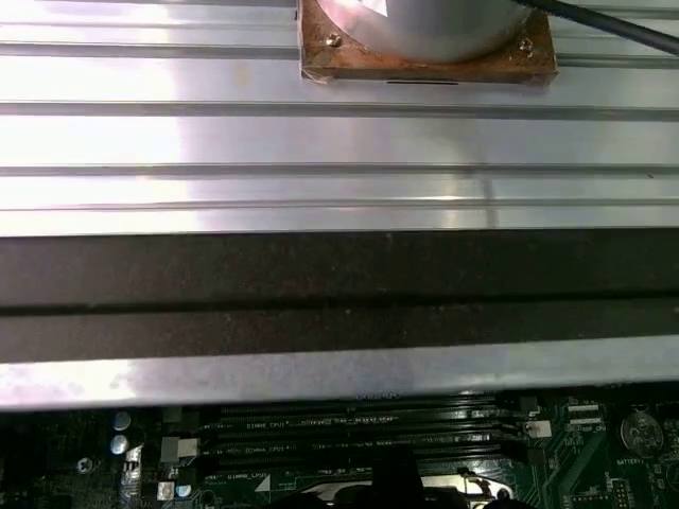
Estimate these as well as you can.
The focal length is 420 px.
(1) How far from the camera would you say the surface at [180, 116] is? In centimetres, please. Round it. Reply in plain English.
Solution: I'd estimate 21 centimeters.
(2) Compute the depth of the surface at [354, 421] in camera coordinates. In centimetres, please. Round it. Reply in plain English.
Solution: Somewhere near 18 centimeters.
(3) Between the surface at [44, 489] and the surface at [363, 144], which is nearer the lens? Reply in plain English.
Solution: That would be the surface at [44, 489].
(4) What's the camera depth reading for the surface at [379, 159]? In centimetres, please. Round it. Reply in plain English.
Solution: 21 centimeters from the camera.
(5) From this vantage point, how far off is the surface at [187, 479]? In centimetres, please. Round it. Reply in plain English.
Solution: Close to 16 centimeters.
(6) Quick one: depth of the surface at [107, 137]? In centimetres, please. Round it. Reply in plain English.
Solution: 20 centimeters from the camera.
